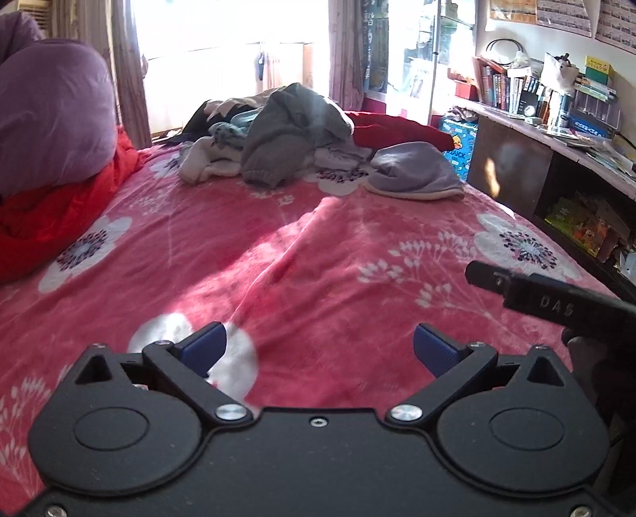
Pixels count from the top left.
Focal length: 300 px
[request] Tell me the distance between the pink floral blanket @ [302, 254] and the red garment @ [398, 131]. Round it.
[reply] 0.50m
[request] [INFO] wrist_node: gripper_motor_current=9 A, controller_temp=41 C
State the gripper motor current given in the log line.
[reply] 9 A
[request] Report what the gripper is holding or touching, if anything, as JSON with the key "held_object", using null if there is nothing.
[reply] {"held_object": null}
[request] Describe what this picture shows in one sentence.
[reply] A black gripper with open jaws faces a bed with a pink floral cover, with a pile of clothes on it, a purple bundle to the left, and a cluttered desk to the right near bright windows.
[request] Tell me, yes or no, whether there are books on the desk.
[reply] Yes, there are books.
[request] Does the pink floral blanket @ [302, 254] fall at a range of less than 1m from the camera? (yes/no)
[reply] Yes
